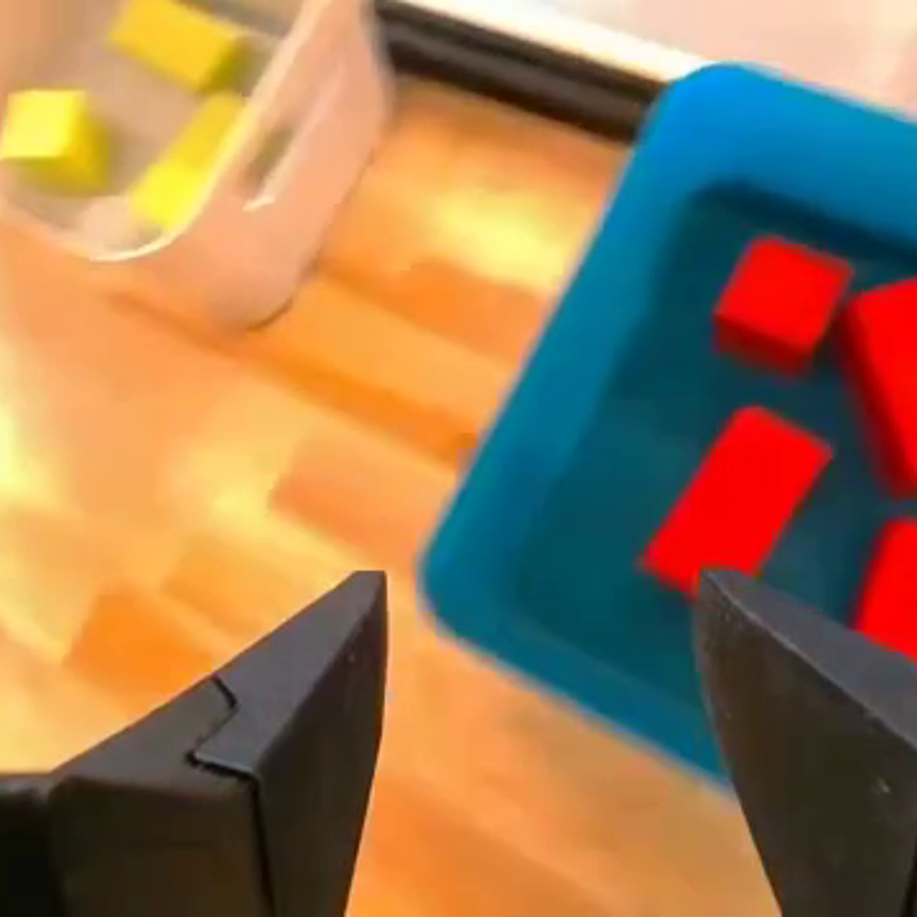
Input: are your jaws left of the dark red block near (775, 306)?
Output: Yes
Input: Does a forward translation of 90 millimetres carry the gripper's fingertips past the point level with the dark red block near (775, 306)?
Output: No
